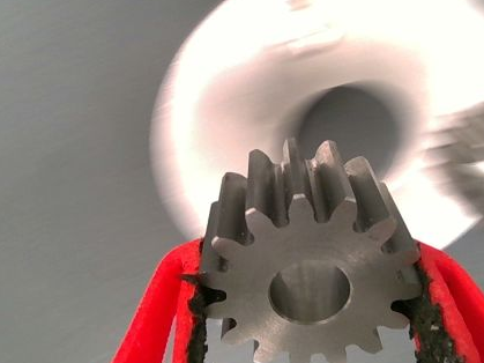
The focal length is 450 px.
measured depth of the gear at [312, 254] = 8 centimetres
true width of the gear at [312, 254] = 4 centimetres
